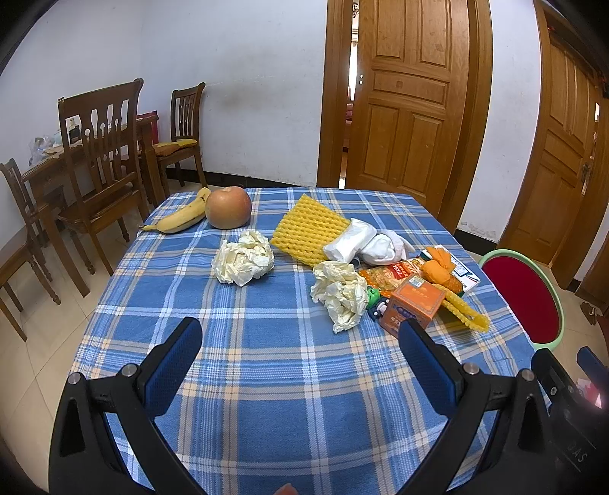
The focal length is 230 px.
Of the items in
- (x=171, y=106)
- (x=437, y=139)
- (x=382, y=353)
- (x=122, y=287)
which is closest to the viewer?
(x=382, y=353)

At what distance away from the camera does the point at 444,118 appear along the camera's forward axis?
1.111 metres

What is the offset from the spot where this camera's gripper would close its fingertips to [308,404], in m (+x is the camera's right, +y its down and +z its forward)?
(0.005, 0.087, 0.028)

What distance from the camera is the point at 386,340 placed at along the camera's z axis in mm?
208

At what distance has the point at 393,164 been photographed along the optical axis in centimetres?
151.2

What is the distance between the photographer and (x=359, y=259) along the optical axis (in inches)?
11.55

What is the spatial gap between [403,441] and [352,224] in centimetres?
24.6

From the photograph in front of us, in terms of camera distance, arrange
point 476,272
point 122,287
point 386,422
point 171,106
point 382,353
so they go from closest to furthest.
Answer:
point 386,422 → point 382,353 → point 122,287 → point 476,272 → point 171,106

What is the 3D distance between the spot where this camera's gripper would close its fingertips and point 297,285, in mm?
135

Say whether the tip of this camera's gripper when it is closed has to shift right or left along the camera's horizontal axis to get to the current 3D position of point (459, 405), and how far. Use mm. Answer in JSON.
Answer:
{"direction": "right", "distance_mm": 48}

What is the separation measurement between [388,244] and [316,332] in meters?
0.133

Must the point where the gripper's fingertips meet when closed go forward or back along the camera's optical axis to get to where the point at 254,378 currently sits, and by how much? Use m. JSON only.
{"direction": "forward", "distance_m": 0.044}

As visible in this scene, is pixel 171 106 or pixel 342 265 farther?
pixel 171 106

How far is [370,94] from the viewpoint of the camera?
1323 millimetres

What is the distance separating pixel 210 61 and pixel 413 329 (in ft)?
6.583

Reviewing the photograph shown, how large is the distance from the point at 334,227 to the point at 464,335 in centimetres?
21.1

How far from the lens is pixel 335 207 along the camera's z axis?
432 mm

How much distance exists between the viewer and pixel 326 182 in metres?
1.507

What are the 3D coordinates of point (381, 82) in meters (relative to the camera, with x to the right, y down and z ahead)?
(0.550, -1.160, 1.229)

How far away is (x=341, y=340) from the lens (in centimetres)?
20.9

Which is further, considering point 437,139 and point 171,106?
point 171,106

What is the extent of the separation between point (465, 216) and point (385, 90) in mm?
994

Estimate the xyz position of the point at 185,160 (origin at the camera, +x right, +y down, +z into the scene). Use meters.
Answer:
(-1.053, -0.827, 1.816)

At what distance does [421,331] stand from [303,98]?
151.0 cm

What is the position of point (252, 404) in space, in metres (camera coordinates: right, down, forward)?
(-0.039, 0.121, 0.156)

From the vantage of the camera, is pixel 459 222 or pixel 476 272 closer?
pixel 476 272

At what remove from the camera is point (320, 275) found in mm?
232
